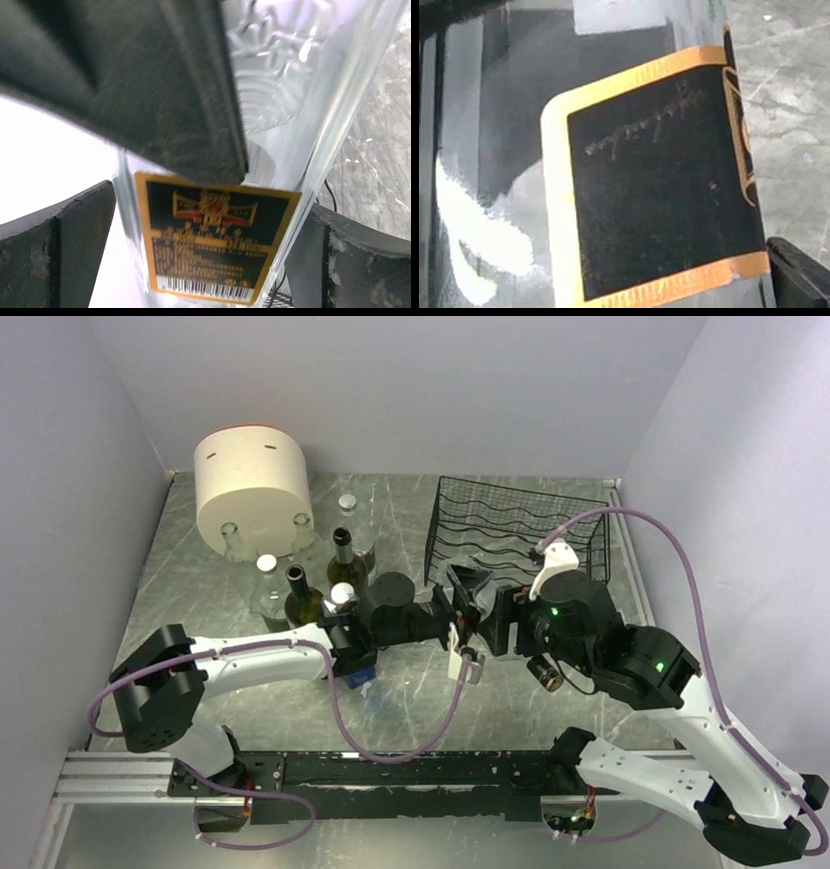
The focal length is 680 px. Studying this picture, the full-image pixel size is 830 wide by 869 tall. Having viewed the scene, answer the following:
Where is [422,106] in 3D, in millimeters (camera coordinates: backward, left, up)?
(-132, 39, 9)

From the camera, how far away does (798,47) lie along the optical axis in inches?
15.77

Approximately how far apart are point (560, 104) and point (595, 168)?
15mm

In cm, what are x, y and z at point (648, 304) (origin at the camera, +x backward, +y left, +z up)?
(-11.1, -0.4, -2.5)

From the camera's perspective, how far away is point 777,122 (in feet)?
1.313

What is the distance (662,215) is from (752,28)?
31.2cm

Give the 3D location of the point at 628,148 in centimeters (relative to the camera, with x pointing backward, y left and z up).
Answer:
(-12.1, -0.1, 0.1)

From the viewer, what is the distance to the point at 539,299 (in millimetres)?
113

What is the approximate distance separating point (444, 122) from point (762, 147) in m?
0.296

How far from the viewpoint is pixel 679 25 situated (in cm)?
13.2

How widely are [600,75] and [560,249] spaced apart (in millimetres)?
34

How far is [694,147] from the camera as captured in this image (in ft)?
0.397

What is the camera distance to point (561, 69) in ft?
0.423

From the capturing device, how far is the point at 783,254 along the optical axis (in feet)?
0.421

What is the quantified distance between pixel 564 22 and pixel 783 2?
29.9 centimetres

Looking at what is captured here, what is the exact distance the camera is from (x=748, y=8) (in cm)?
40.9

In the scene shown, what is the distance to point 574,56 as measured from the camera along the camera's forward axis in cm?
13.0

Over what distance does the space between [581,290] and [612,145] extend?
26mm
